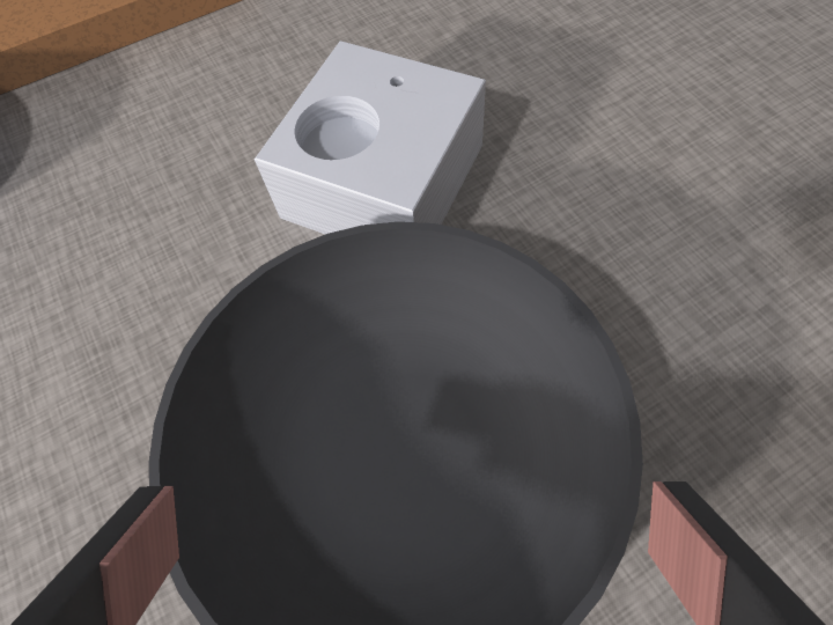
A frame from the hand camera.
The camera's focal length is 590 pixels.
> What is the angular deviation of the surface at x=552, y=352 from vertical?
40 deg
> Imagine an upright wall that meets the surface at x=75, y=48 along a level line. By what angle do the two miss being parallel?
0 deg
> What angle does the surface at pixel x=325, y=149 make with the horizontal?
0 deg
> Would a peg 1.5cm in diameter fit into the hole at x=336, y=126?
Yes
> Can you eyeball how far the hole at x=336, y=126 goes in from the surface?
1.1cm
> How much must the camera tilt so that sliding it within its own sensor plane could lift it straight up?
63 deg
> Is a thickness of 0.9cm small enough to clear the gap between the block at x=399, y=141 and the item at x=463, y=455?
No
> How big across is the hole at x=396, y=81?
0.6cm
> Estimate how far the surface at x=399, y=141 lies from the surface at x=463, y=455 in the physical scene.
11.5cm
